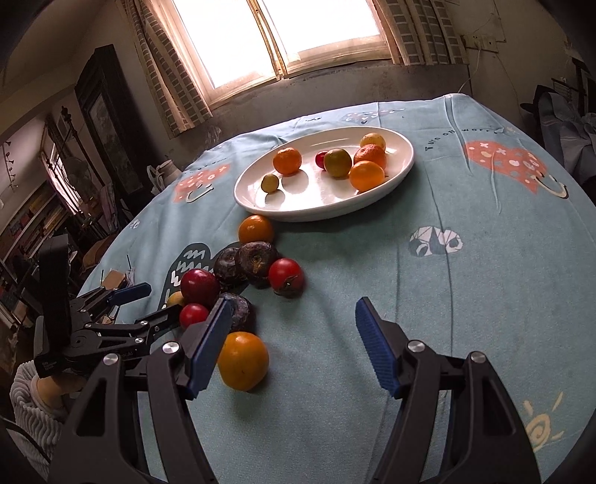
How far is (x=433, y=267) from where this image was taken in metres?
0.16

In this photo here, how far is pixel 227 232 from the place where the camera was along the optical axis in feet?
0.99

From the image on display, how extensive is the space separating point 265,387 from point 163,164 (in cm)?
118.6

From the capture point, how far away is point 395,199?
0.755 ft

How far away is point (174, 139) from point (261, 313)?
162.0 cm

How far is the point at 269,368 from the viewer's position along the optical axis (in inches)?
5.83

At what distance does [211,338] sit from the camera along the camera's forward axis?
3.45 inches

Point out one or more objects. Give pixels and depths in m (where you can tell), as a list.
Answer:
- plate (261, 201)
- oval orange fruit (243, 360): 0.128 m

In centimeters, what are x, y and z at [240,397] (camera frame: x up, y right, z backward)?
(-11.2, -4.0, -13.6)

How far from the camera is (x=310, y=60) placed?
0.83 m

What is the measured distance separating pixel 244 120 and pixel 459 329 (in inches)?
52.59

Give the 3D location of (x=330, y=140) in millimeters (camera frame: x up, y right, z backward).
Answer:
(185, 65, -378)

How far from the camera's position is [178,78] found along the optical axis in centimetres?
90.0

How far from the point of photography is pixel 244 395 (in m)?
0.14

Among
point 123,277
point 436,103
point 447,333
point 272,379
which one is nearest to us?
point 447,333

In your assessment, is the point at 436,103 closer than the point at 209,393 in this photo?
No

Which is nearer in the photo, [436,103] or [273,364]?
[273,364]

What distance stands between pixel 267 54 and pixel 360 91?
491 millimetres
